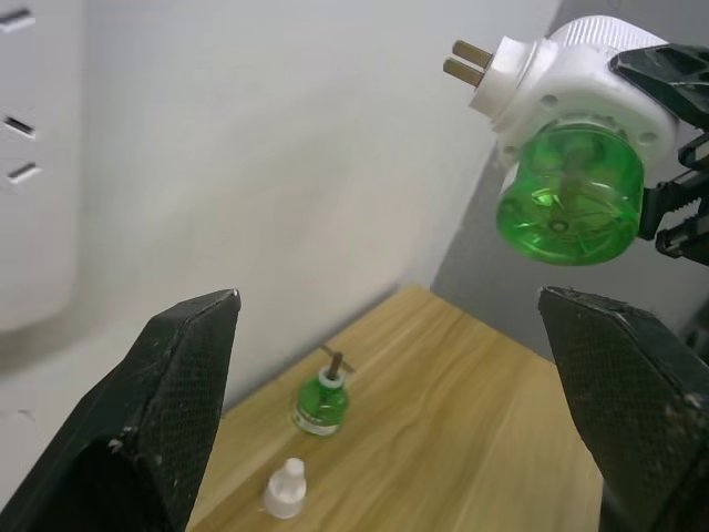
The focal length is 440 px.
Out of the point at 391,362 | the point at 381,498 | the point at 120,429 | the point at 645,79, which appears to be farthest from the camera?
the point at 391,362

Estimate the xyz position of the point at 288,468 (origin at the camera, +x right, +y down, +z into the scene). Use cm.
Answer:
(-4.7, 14.5, 31.6)

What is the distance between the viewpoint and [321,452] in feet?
1.239

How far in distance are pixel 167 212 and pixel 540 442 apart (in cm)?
41.4

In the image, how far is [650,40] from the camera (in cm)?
17.0

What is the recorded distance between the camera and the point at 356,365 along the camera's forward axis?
48.4 cm

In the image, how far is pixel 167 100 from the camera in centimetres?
22.0

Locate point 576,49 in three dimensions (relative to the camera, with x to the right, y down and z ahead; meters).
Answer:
(0.083, -0.081, 0.164)

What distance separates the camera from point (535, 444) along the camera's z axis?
0.445 meters

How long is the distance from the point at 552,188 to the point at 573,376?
9.4 centimetres

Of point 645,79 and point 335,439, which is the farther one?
point 335,439

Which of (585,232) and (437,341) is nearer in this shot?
(585,232)

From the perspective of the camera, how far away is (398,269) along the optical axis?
676 millimetres

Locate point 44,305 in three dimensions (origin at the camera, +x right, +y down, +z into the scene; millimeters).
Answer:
(-130, 17, 185)

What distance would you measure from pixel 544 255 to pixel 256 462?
0.930 ft

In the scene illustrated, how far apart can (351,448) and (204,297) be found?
331 mm

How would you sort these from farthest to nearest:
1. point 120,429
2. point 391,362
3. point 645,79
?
point 391,362
point 645,79
point 120,429

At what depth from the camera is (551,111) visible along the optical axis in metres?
0.169

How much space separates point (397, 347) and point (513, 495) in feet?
0.656

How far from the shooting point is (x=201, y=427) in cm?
7.6

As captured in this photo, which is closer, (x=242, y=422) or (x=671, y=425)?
(x=671, y=425)

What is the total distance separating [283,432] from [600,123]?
33.4 cm

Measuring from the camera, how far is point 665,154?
6.58 inches
